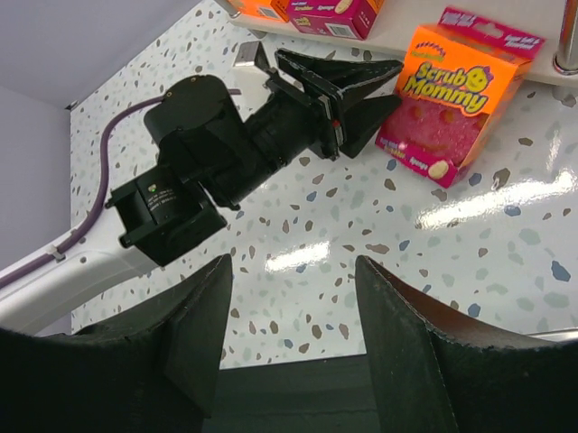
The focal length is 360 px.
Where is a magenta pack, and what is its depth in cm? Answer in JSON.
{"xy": [341, 18], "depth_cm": 39.7}
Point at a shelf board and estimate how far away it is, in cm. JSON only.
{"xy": [538, 17], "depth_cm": 32.7}
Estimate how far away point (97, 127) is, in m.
0.875
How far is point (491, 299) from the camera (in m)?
0.374
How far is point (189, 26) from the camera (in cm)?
72.6
